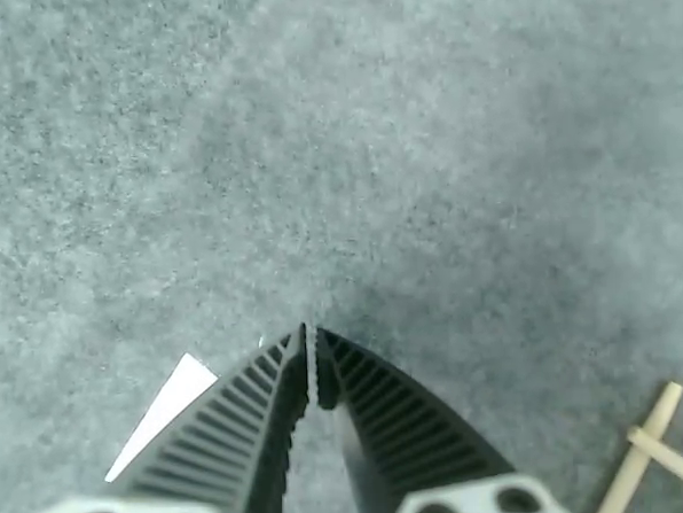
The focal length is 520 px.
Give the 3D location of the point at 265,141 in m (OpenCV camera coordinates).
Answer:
(-0.023, -0.035, 0.156)

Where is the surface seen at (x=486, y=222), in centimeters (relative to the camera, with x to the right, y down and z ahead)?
(4.4, -1.0, 15.7)

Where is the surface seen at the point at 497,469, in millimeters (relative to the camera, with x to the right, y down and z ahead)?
(24, 33, 81)

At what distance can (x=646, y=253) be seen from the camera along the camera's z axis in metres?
0.158

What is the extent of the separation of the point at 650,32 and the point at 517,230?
0.074 m

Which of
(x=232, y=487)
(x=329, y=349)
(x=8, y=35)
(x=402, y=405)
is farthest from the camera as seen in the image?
(x=8, y=35)

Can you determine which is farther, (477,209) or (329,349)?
(477,209)

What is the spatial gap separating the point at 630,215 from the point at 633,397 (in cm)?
5.6

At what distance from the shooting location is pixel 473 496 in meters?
0.074

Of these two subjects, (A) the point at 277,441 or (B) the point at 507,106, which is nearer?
(A) the point at 277,441

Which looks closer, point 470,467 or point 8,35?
point 470,467

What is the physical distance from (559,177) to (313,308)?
85mm

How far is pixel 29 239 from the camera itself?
0.155 meters

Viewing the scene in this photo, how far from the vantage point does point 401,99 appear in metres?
0.157

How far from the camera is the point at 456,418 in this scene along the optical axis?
3.72 inches

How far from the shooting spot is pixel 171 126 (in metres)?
0.156

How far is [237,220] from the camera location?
0.512 feet

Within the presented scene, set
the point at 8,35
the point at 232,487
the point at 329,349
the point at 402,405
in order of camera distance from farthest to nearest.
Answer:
1. the point at 8,35
2. the point at 329,349
3. the point at 402,405
4. the point at 232,487

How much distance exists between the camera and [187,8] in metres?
0.156

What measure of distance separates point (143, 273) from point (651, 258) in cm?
15.4

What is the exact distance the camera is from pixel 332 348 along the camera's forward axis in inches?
4.77

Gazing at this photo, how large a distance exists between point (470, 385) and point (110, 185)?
0.124 meters

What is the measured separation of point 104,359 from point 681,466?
0.572 ft
